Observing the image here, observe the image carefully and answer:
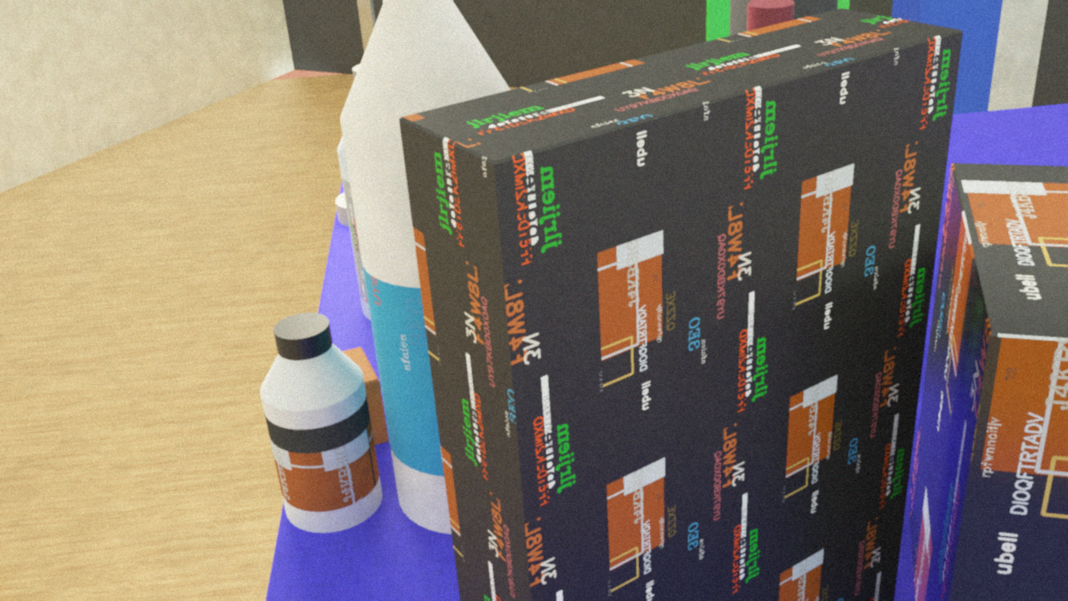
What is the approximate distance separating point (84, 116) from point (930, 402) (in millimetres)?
4269

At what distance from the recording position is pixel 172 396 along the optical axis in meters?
2.544

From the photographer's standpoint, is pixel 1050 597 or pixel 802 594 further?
pixel 802 594

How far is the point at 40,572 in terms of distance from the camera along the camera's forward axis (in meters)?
2.003

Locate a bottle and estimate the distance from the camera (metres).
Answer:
[319,428], 0.569 metres

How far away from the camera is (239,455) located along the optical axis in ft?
7.565

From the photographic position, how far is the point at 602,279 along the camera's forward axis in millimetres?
321

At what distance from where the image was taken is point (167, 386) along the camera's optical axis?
2.587 meters

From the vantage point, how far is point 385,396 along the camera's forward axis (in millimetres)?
579

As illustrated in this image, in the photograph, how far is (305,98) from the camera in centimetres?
479.4

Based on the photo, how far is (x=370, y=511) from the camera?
0.610 m

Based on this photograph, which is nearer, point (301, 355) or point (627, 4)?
point (301, 355)

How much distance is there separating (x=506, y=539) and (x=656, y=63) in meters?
0.170

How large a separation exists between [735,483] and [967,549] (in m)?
0.090

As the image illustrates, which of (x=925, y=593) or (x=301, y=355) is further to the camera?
(x=301, y=355)

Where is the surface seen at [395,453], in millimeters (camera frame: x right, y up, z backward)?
(-78, -86, -593)

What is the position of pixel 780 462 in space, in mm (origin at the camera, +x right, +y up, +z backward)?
(95, -62, -407)

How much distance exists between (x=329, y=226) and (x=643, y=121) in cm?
320.6
